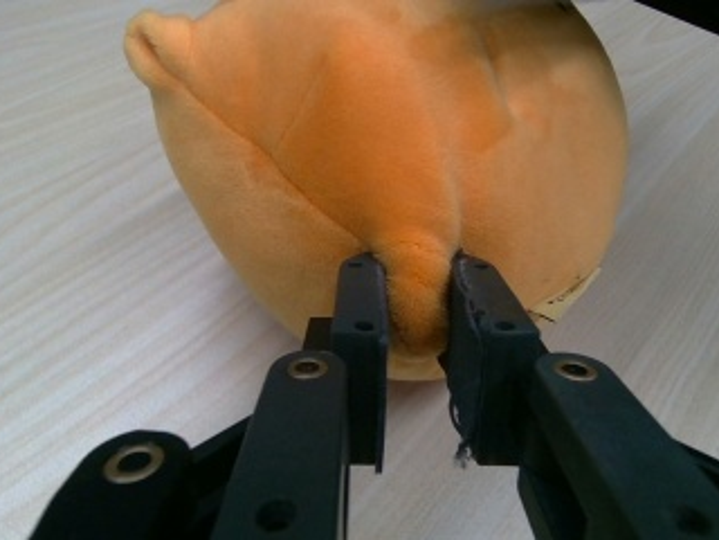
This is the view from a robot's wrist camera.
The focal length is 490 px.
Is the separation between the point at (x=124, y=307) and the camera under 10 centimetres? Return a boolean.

False

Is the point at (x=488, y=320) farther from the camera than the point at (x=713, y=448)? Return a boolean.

False

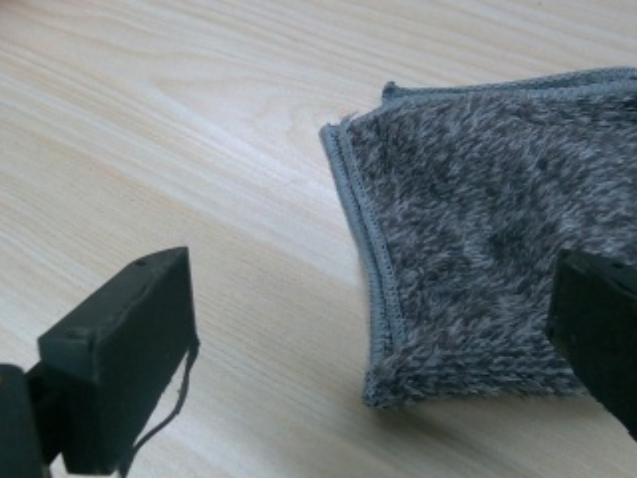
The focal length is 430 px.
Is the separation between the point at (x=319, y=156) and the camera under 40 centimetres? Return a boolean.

True

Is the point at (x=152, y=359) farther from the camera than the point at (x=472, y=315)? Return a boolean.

False

